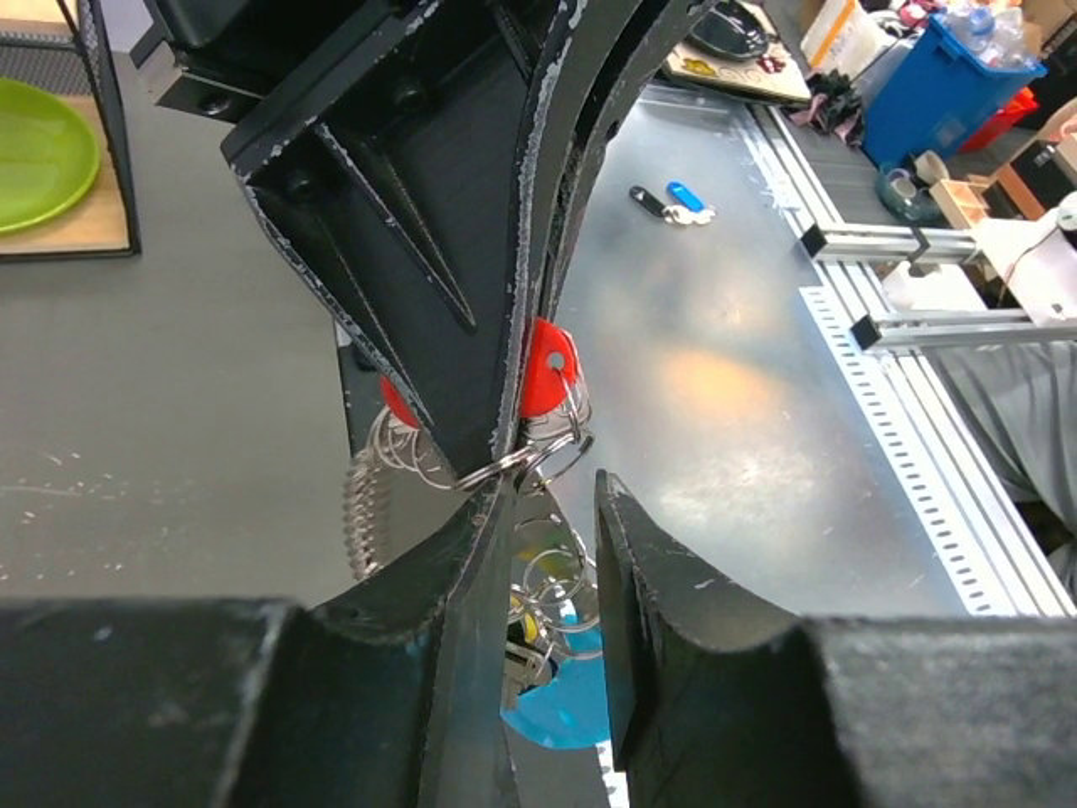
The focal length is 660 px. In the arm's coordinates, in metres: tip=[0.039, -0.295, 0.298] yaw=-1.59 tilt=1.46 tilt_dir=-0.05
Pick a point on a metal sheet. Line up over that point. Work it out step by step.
Metal sheet: pixel (731, 425)
Going straight down, the gripper lands at: (549, 492)
Gap right in the image ≈ 0.241 m
Gap up in the image ≈ 0.231 m
Image right, in the arm's axes = (cos(yaw), sin(yaw)) = (cos(-1.59), sin(-1.59)) = (-0.019, -1.000)
Image up, in the arm's axes = (-sin(yaw), cos(yaw)) = (1.000, -0.019)
Move = gap right * image right + gap up * image up = 0.241 * (-0.019, -1.000) + 0.231 * (1.000, -0.019) = (0.226, -0.245) m
Target = tip + move = (0.039, -0.295) + (0.226, -0.245) = (0.265, -0.540) m
Distance to move = sqrt(0.226^2 + (-0.245)^2) = 0.333 m
Already lined up (within 0.02 m)? 0.333 >= 0.02, so no
